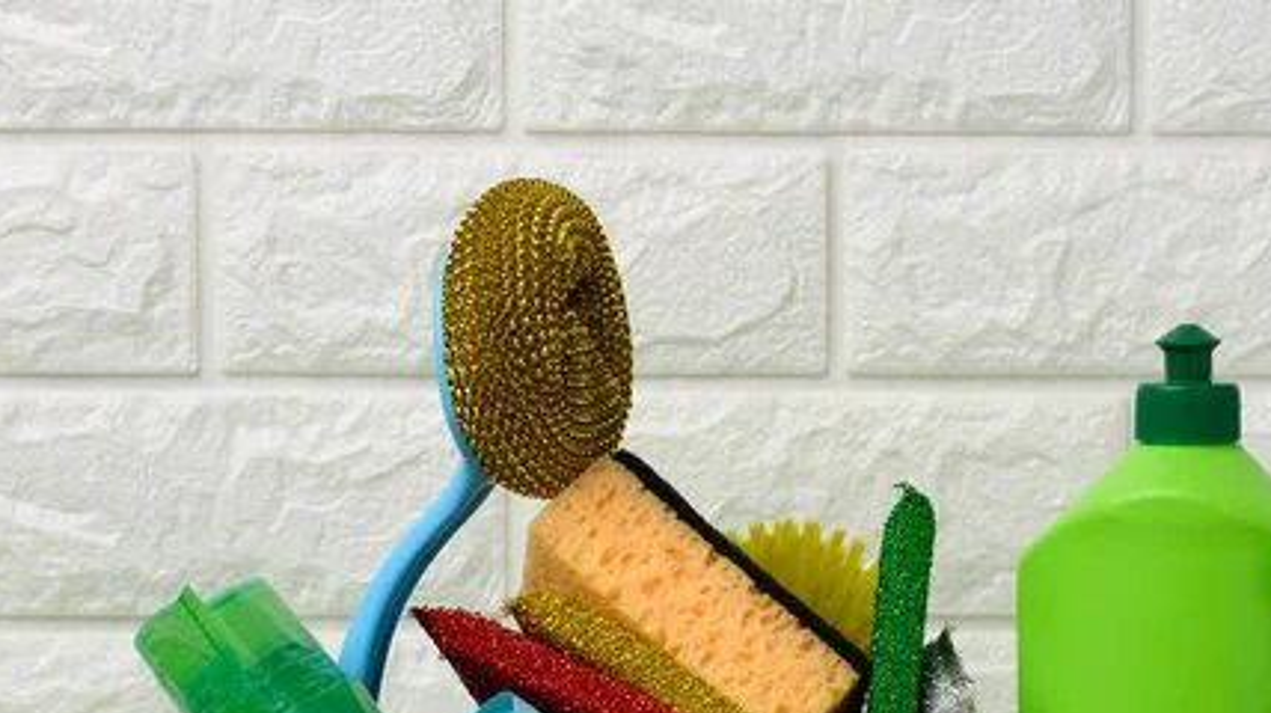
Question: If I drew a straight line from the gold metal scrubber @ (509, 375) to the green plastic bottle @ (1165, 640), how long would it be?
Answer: 19.7 centimetres.

